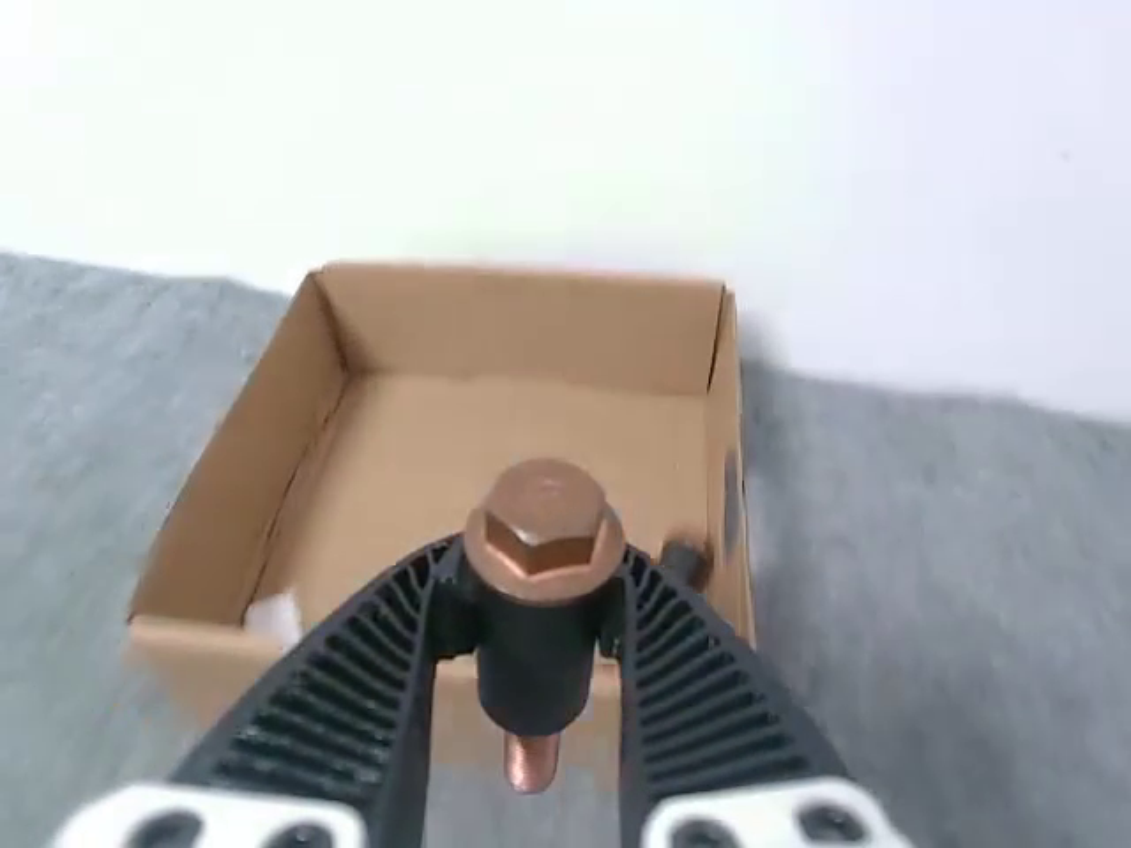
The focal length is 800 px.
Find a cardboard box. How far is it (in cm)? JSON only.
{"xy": [402, 384], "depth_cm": 40.2}
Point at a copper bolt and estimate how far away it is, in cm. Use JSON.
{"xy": [527, 755], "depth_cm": 14.0}
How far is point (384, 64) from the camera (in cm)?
35.2
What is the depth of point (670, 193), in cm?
36.5
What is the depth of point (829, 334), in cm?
39.6
